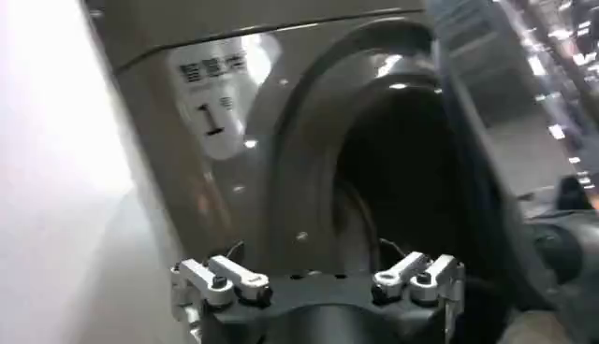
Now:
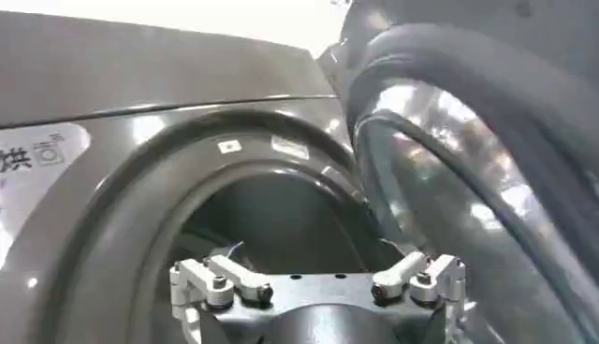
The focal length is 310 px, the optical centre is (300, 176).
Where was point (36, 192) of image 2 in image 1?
[251, 90]
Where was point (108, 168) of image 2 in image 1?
[295, 74]
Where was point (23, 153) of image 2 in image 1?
[239, 59]
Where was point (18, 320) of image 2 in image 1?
[255, 185]
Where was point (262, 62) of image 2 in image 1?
out of view
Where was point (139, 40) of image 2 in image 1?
out of view
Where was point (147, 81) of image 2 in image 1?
out of view
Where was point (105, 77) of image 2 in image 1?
out of view
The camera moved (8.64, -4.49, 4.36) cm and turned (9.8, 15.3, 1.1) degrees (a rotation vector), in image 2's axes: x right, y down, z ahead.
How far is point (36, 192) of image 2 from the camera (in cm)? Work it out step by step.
Match in image 1: (251, 90)
Lens distortion: small
Corrected for the turn = (251, 90) rotated by (-9.8, -15.3, -1.1) degrees = (162, 142)
Parallax in x = 162 − 36 = 126 px
Pixels from centre = 162 − 300 = -138 px
Depth = (focal length × move right − pixels from centre × move ahead) ÷ parallax = (310 × 8.64 − (-138) × 4.36) ÷ 126 = (2678.4 − (-601.68)) ÷ 126 = 3280.08 ÷ 126 = 26.0 cm
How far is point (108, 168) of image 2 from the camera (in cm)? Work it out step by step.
Match in image 1: (295, 74)
Lens distortion: small
Corrected for the turn = (295, 74) rotated by (-9.8, -15.3, -1.1) degrees = (210, 128)
Parallax in x = 210 − 108 = 102 px
Pixels from centre = 210 − 300 = -90 px
Depth = (focal length × move right − pixels from centre × move ahead) ÷ parallax = (310 × 8.64 − (-90) × 4.36) ÷ 102 = (2678.4 − (-392.4)) ÷ 102 = 3070.8 ÷ 102 = 30.1 cm
